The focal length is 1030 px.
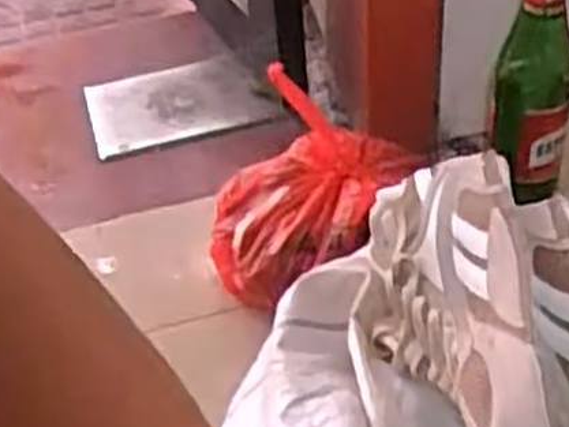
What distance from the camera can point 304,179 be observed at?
0.895m

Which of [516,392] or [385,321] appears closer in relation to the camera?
[516,392]

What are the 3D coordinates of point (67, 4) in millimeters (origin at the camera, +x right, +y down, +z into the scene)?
(-257, -247, 1216)

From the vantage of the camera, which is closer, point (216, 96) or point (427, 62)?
point (216, 96)

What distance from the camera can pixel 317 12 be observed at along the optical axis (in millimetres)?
1244

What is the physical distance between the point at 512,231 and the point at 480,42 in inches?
24.42

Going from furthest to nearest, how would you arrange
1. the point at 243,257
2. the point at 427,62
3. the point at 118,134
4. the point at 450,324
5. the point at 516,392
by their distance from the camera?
the point at 427,62, the point at 118,134, the point at 243,257, the point at 450,324, the point at 516,392

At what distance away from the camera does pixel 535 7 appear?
83.6 centimetres

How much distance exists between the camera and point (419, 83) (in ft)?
4.177

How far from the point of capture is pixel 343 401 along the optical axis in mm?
674

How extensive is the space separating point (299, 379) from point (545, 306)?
17.6 centimetres

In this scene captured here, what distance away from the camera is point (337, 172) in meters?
0.885

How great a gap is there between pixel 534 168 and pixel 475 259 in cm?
31.3

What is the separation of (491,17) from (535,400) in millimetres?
705

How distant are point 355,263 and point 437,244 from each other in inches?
4.22

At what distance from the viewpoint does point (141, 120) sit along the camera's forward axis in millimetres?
1054

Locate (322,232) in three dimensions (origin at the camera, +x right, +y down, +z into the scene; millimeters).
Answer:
(32, 16, 849)

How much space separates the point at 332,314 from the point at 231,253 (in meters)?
0.169

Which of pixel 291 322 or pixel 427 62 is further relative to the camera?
pixel 427 62

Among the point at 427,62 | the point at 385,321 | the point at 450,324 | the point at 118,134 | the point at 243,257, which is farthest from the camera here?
the point at 427,62

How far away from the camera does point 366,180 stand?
847mm

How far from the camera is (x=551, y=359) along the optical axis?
2.033ft

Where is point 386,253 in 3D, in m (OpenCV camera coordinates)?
(0.070, 0.027, 0.699)
